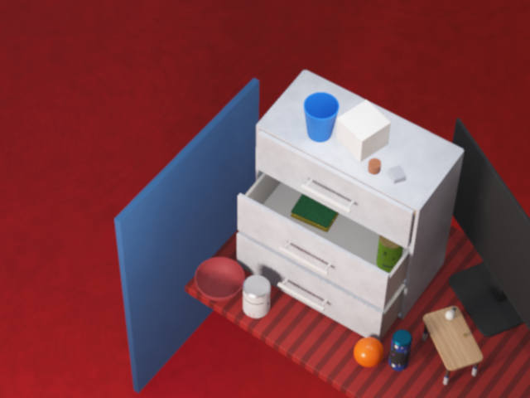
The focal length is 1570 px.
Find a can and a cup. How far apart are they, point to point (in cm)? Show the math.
Can: pixel (256, 296), depth: about 420.2 cm
Cup: pixel (320, 115), depth: about 401.9 cm
Gap in the image plane: about 50.3 cm
Depth gap = 420.2 - 401.9 = 18.3 cm
Distance = sqrt(gap in the image plane^2 + depth gap^2) = sqrt(50.3^2 + 18.3^2) = 53.5 cm
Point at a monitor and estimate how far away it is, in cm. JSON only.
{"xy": [493, 240], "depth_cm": 417.0}
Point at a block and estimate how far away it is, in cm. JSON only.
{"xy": [397, 174], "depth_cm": 392.5}
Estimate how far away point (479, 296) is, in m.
4.328
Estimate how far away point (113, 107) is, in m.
5.788
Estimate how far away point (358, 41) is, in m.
5.994
